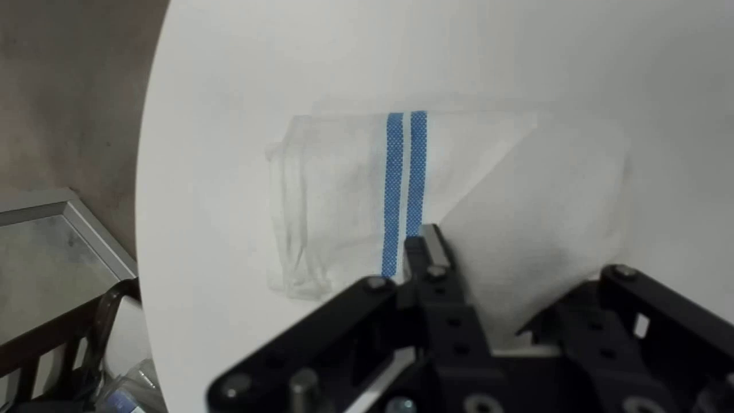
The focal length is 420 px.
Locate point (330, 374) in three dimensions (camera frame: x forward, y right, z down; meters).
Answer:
(0.097, -0.009, 0.039)

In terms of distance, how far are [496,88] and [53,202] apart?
1769 millimetres

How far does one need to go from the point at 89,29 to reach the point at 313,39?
1494 mm

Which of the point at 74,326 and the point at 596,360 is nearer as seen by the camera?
the point at 596,360

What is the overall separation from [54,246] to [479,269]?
198.4cm

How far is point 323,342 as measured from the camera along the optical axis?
0.096 meters

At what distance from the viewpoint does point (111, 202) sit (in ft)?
5.030

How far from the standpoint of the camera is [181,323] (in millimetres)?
396

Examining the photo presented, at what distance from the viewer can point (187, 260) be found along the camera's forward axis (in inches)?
14.81

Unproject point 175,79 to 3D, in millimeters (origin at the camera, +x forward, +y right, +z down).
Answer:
(340, -155, -103)

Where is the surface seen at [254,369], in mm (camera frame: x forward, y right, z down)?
(88, -24, 34)

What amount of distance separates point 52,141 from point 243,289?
166.2 centimetres

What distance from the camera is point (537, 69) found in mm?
241

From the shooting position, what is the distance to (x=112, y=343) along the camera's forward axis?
671mm

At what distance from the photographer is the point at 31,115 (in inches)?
62.86

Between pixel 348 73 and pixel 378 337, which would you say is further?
pixel 348 73

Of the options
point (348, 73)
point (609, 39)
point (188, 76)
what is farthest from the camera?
point (188, 76)

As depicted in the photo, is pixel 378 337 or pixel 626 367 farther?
pixel 378 337

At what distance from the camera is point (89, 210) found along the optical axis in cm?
158.5

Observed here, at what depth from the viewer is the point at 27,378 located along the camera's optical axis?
65.9 cm

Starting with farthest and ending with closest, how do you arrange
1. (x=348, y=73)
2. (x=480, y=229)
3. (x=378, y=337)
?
1. (x=348, y=73)
2. (x=480, y=229)
3. (x=378, y=337)

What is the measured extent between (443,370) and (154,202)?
0.360 m

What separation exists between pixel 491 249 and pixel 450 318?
0.051 metres
